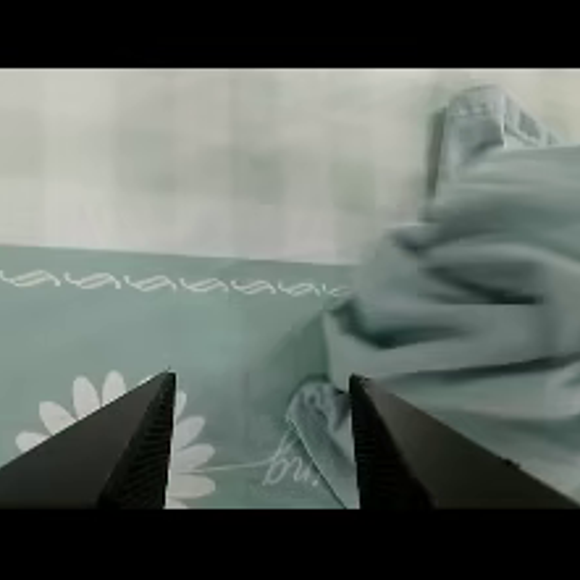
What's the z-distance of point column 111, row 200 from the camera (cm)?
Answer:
36.8
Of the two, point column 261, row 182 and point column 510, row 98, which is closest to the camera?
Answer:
point column 261, row 182
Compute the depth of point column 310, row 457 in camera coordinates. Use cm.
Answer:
41.0
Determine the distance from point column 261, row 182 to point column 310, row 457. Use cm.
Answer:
18.5
